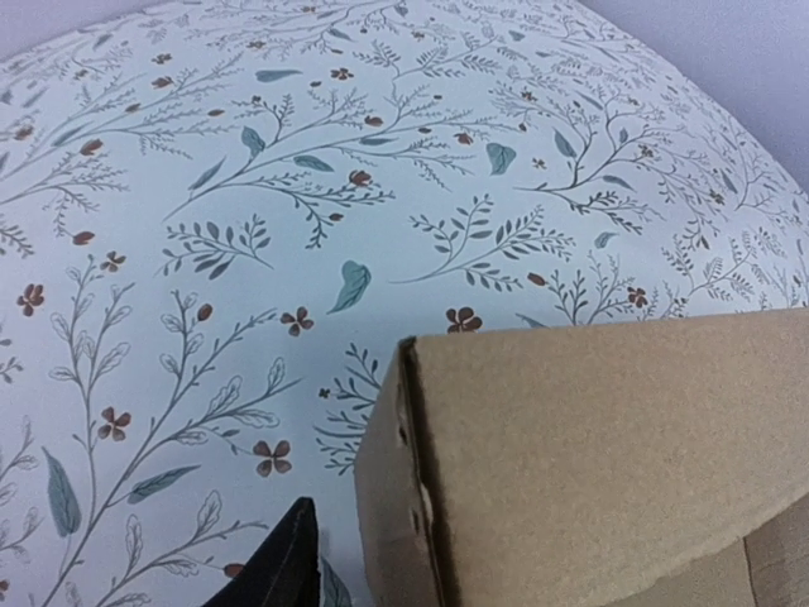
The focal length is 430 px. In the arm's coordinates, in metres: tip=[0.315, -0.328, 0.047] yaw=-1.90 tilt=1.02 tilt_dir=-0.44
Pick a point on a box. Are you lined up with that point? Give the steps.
Box: at (608, 464)
Going straight down, the gripper lands at: (401, 520)
Gap right in the picture ~ 0.026 m
Gap up in the picture ~ 0.004 m
Picture right, in the arm's axes = (cos(yaw), sin(yaw)) = (cos(-1.90), sin(-1.90)) = (-0.323, -0.946)
Picture up, in the arm's axes = (-sin(yaw), cos(yaw)) = (0.946, -0.323)
Move = gap right * picture right + gap up * picture up = 0.026 * (-0.323, -0.946) + 0.004 * (0.946, -0.323) = (-0.005, -0.026) m
Goal = tip + move = (0.315, -0.328) + (-0.005, -0.026) = (0.310, -0.354) m
Distance to move = sqrt((-0.005)**2 + (-0.026)**2) = 0.026 m
Lined up (within 0.02 m)? 0.026 >= 0.02, so no
